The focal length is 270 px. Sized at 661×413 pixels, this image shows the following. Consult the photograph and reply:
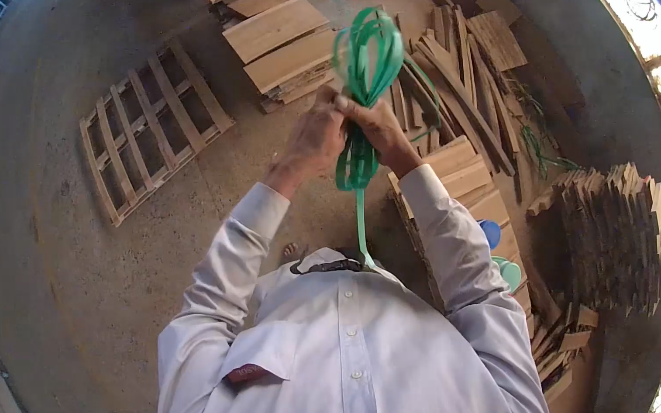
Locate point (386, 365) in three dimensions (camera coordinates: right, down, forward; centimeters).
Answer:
(6.0, 16.3, 23.7)

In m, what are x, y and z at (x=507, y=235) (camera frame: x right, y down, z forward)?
(0.998, 0.133, 1.262)

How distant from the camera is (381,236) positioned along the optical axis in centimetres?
153.4

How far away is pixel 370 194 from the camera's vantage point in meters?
1.542

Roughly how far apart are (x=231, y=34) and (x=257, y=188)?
104.3 cm

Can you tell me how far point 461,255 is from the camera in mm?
353

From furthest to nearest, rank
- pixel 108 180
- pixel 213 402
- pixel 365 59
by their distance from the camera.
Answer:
1. pixel 108 180
2. pixel 365 59
3. pixel 213 402

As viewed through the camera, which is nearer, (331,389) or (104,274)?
(331,389)

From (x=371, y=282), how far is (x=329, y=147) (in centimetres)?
22.7

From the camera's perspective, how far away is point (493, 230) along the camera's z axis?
0.935 metres

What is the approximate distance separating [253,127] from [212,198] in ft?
1.637

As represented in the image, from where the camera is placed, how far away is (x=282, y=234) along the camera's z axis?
4.924ft

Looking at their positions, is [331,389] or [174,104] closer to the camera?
[331,389]

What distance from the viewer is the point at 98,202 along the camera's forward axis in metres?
1.386

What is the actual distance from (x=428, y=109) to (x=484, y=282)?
1.421 m

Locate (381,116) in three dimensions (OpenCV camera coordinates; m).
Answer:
(0.077, -0.138, 0.387)

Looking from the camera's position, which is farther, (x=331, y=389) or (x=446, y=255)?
(x=446, y=255)

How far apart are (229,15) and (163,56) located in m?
0.834

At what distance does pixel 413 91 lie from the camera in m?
1.577

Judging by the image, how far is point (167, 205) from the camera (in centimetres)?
148.1

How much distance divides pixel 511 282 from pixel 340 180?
3.292ft

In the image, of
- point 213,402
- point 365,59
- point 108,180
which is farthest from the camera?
point 108,180

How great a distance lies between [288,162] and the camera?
0.353m
